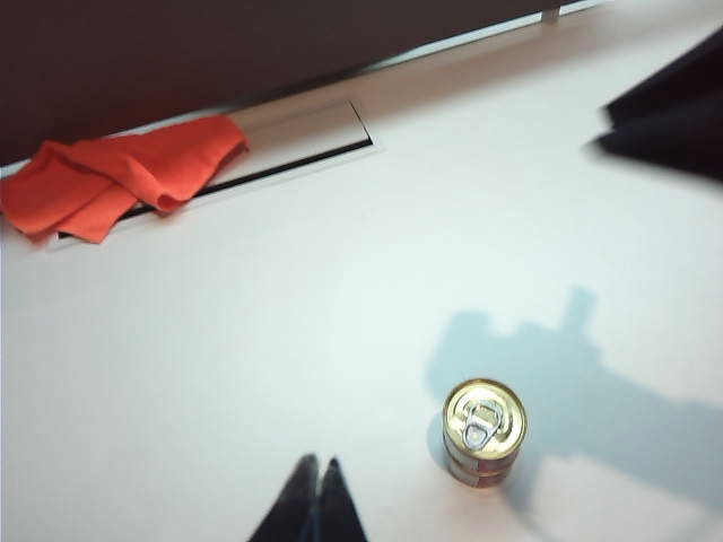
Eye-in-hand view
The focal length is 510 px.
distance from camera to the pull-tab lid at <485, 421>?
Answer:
approximately 33.8 centimetres
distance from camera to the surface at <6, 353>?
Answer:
approximately 49.6 centimetres
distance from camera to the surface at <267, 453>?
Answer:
approximately 41.5 centimetres
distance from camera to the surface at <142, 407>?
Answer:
approximately 44.9 centimetres
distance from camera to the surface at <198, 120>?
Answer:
approximately 65.2 centimetres
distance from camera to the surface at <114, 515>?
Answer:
approximately 39.8 centimetres
